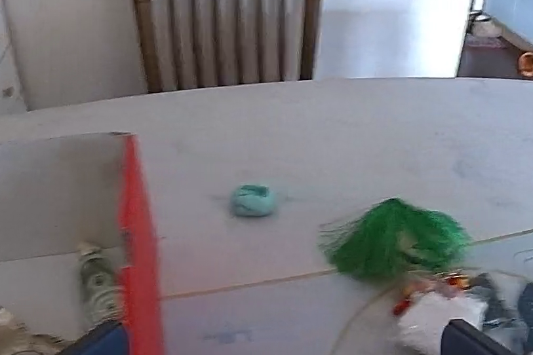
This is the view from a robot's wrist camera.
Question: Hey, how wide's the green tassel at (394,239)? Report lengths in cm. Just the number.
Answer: 6.1

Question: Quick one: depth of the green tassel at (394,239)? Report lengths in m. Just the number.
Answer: 0.367

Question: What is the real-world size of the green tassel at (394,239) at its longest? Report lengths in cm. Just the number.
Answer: 11.8

